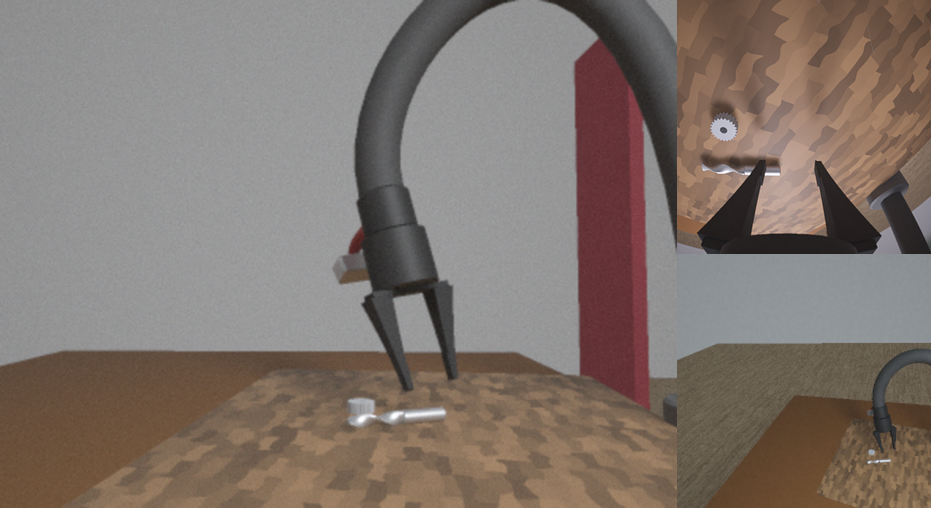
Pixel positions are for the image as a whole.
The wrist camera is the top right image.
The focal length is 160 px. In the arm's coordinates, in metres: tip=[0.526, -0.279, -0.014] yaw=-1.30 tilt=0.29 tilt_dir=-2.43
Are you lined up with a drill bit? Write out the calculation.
Drill bit: at (741, 169)
Going straight down, the gripper lands at: (787, 146)
Gap right in the image ~ -0.051 m
Gap up in the image ~ -0.023 m
Image right, in the arm's axes = (cos(yaw), sin(yaw)) = (cos(-1.30), sin(-1.30)) = (0.267, -0.964)
Image up, in the arm's axes = (-sin(yaw), cos(yaw)) = (0.964, 0.267)
Move = gap right * image right + gap up * image up = -0.051 * (0.267, -0.964) + (-0.023) * (0.964, 0.267) = (-0.036, 0.043) m
Target = tip + move = (0.526, -0.279) + (-0.036, 0.043) = (0.490, -0.236) m
Distance to move = sqrt((-0.036)**2 + 0.043**2) = 0.056 m
Lined up (within 0.02 m)? 0.056 >= 0.02, so no
